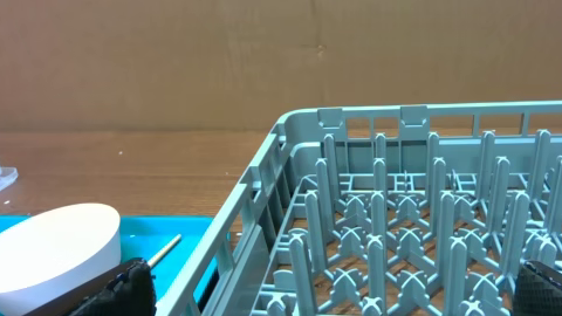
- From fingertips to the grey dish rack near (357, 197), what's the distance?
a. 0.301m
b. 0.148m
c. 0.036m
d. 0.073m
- a
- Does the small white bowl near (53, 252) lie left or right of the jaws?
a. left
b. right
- a
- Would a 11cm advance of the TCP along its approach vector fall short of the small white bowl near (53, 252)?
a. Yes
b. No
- a
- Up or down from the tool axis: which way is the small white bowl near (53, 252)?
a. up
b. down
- b
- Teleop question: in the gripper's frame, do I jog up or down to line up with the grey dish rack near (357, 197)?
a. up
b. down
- b
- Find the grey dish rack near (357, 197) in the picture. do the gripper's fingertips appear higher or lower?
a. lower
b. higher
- a
